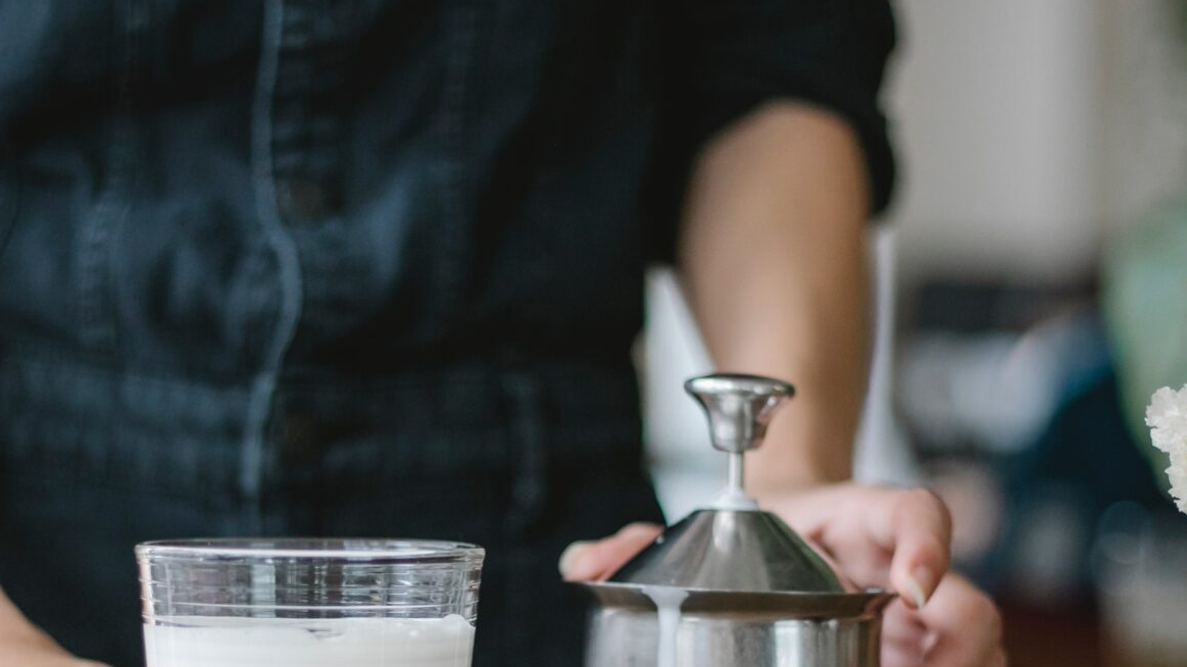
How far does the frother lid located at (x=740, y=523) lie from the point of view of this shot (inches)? 30.8 inches.
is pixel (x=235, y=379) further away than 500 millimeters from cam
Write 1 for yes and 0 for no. 1
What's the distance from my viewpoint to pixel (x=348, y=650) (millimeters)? 744 millimeters.
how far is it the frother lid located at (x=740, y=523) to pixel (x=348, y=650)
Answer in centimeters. 11.1 centimeters.
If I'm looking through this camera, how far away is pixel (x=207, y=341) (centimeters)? 106.1 centimeters.
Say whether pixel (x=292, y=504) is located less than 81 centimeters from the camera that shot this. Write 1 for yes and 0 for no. 0
